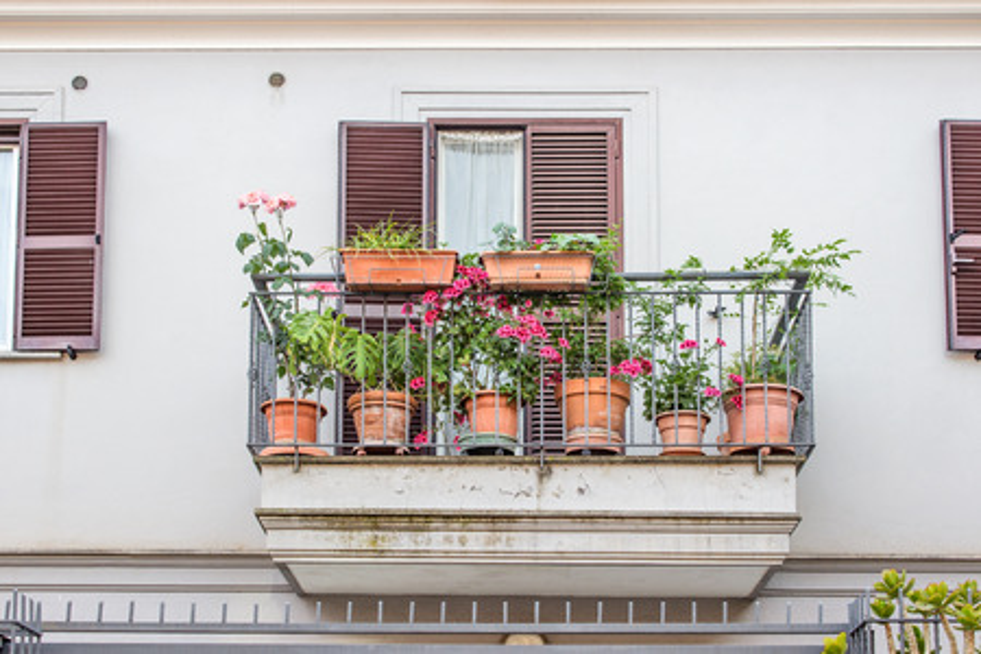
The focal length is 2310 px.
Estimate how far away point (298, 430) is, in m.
11.61
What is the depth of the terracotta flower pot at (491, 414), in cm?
1155.5
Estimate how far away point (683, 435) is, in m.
11.69
